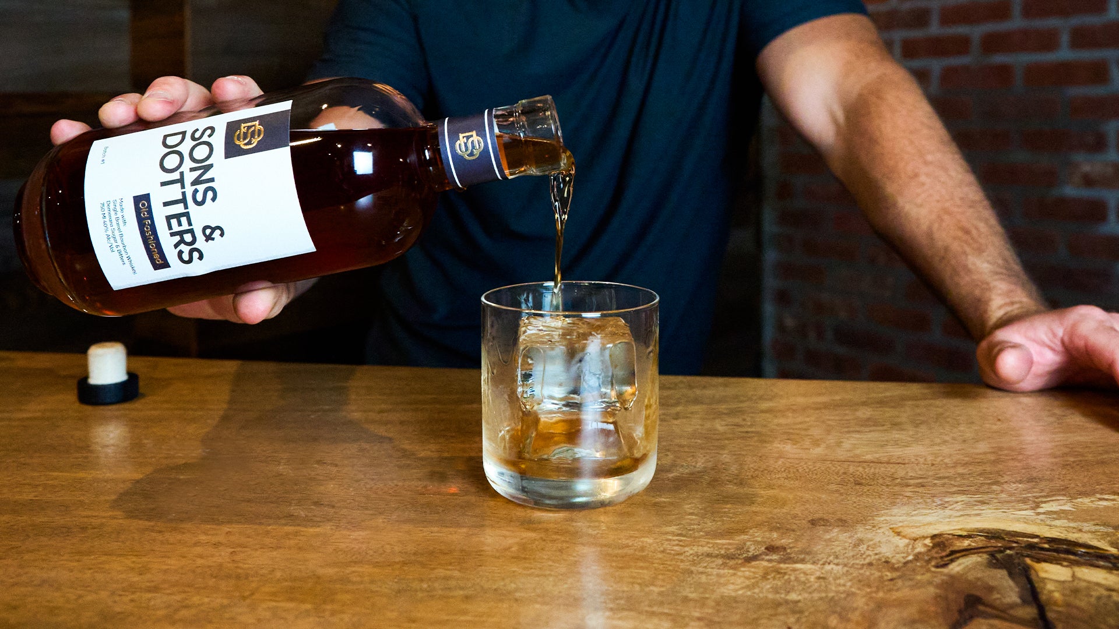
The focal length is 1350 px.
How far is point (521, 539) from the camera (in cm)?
55.6
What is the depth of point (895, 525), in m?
0.568
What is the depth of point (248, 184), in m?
0.578
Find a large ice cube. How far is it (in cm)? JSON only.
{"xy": [575, 386], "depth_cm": 55.9}
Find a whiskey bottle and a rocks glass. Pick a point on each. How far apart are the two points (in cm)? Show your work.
Whiskey bottle: pixel (261, 190), depth ≈ 57.8 cm
Rocks glass: pixel (570, 392), depth ≈ 55.9 cm
Gap across the image ≈ 15.8 cm
Depth gap = 57.8 − 55.9 = 1.9 cm
Total distance = √(gap across the image² + depth gap²) = √(15.8² + 1.9²) = 15.9 cm
